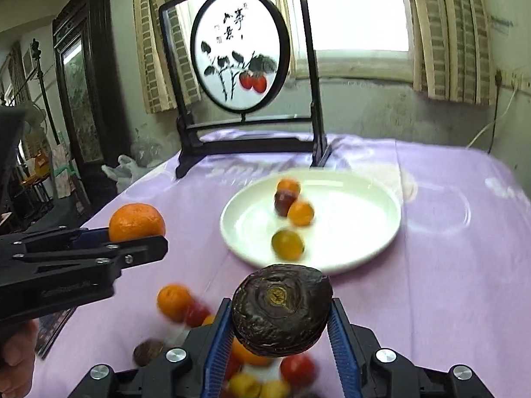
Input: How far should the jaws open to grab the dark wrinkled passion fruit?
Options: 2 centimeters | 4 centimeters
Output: 4 centimeters
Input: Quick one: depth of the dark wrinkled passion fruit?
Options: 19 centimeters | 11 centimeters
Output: 11 centimeters
